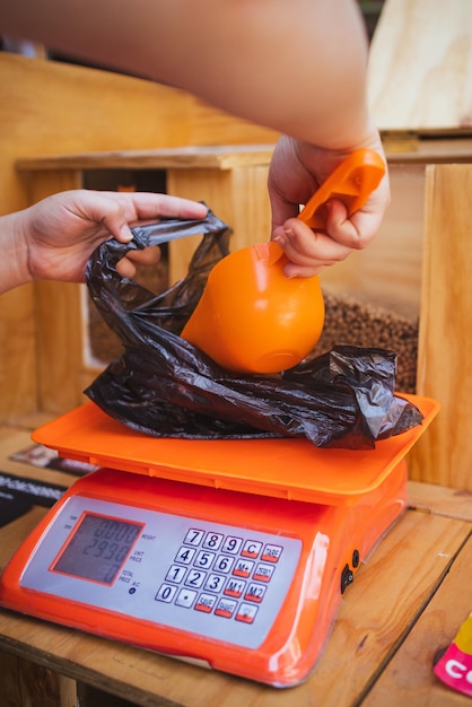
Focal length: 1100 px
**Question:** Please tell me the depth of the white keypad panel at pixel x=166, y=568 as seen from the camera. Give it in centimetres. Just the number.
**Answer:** 88.3

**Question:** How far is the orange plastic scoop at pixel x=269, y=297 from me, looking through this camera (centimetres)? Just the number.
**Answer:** 90.3

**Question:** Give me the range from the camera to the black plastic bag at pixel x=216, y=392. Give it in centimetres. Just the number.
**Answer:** 94.1

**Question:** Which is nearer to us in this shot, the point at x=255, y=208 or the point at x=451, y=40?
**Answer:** point at x=255, y=208

